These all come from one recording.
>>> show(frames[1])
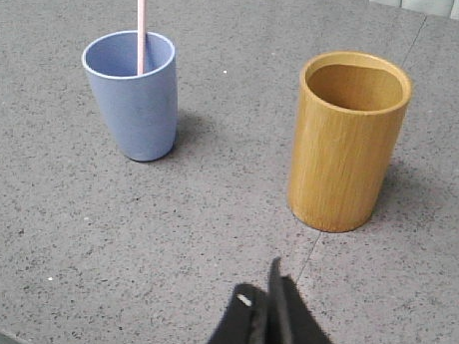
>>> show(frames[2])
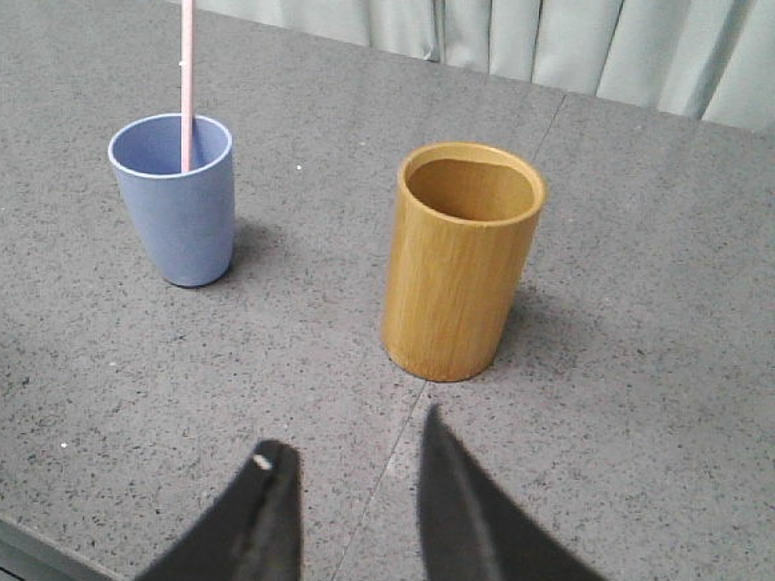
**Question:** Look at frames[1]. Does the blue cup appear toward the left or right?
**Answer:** Left

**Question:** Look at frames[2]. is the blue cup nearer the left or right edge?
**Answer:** Left

